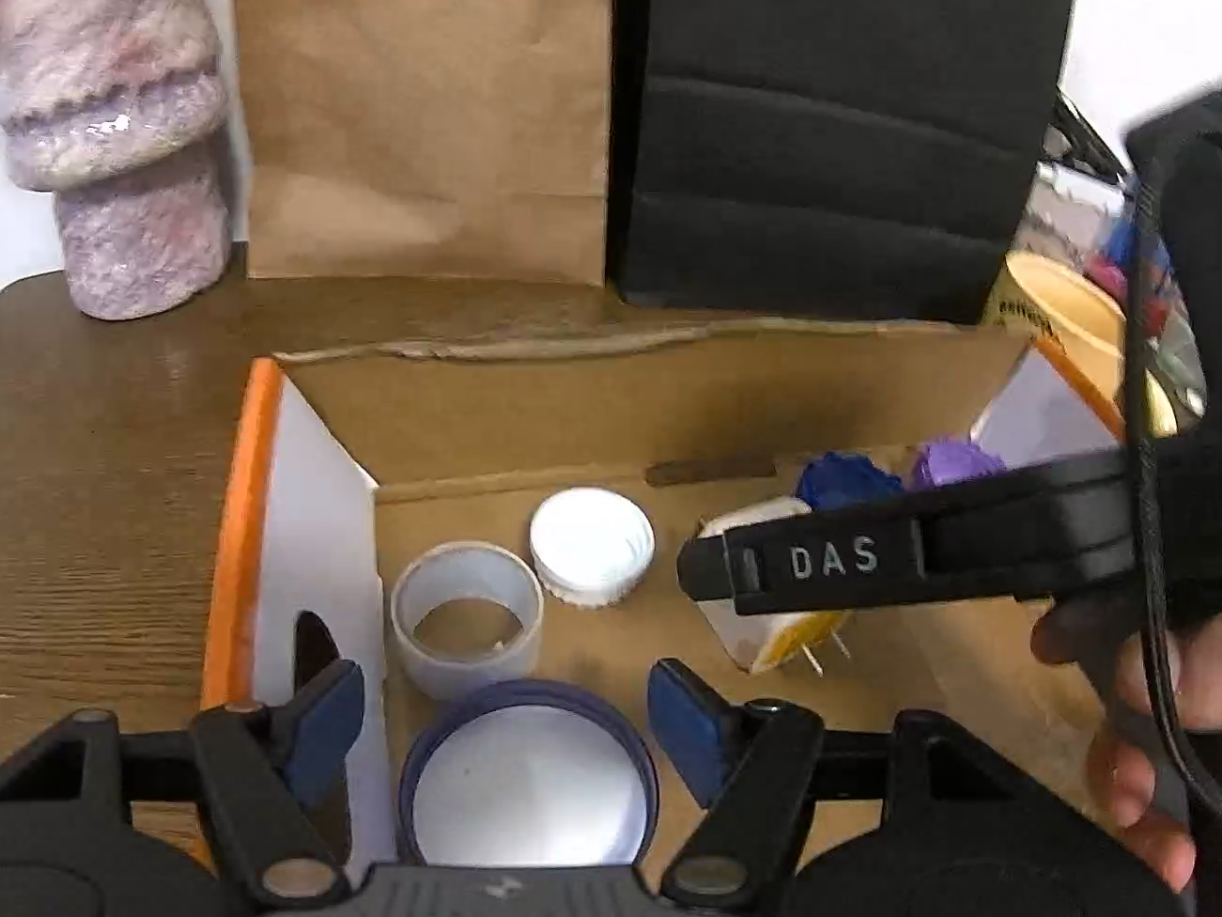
How wide should I open the fingers to get around the white cap @ (x=592, y=537) in cm? Digits only.
=> 4.0
Of the white cap @ (x=592, y=537) and the brown paper bag, which has the smaller depth?
=> white cap
